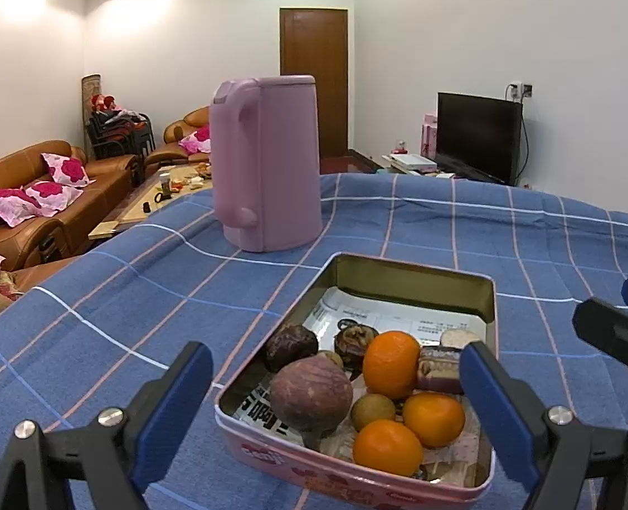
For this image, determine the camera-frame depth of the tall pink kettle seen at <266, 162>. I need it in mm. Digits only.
383

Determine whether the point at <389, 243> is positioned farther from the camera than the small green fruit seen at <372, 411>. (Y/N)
Y.

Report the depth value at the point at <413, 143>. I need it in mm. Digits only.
2815

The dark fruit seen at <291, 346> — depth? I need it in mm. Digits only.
207

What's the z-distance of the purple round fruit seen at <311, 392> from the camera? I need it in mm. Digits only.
175

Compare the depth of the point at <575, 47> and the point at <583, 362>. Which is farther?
point at <575, 47>

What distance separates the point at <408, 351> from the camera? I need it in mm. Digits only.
203

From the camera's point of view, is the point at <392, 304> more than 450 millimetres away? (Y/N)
N.

